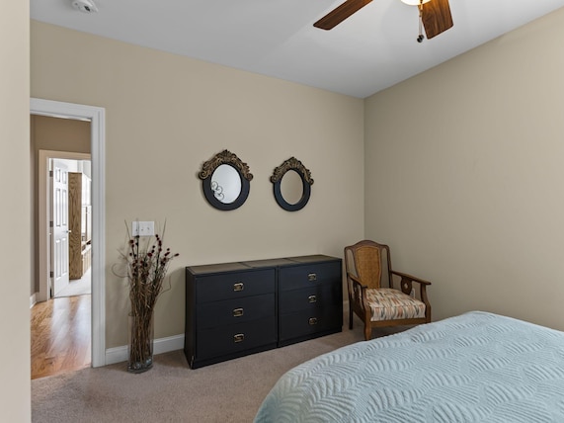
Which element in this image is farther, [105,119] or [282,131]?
[282,131]

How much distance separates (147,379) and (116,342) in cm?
51

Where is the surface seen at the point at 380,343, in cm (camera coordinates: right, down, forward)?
(47, 63, 153)

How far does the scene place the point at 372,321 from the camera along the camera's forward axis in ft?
9.33

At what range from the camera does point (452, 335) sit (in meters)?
1.64

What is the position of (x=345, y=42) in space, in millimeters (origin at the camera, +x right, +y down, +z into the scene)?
(532, -1419, 2685)

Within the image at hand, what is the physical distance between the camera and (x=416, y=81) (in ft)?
10.9

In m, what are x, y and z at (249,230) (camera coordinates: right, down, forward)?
(-0.34, 0.20, 3.28)

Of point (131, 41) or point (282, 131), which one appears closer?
point (131, 41)

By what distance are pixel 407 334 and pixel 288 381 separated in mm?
743

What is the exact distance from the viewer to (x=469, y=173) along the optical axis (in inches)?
112

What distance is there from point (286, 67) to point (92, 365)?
3.17 meters

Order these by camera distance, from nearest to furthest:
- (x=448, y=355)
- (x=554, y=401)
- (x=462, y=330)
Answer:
(x=554, y=401), (x=448, y=355), (x=462, y=330)

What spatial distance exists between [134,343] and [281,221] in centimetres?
176

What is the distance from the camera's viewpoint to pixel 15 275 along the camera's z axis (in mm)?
953

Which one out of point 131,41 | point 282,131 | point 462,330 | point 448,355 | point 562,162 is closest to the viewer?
point 448,355

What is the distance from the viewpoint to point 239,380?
2.41 metres

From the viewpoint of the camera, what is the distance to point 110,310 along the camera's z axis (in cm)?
268

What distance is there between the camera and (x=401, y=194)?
11.5 feet

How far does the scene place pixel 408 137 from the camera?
135 inches

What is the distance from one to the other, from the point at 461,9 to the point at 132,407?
350cm

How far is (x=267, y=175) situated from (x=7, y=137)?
8.42ft

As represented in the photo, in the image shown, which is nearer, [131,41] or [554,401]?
[554,401]
